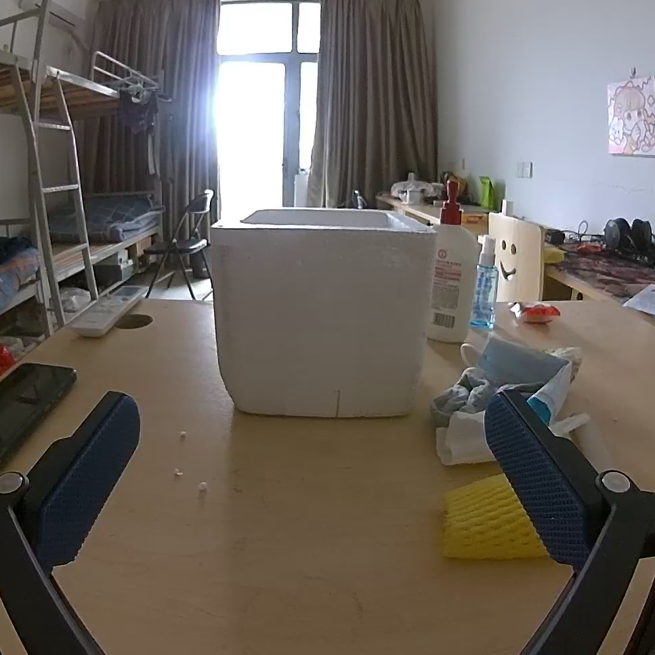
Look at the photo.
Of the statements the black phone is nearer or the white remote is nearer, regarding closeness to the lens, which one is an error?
the white remote is nearer
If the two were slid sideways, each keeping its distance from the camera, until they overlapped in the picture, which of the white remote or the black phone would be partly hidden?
the white remote
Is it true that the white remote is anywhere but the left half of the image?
no
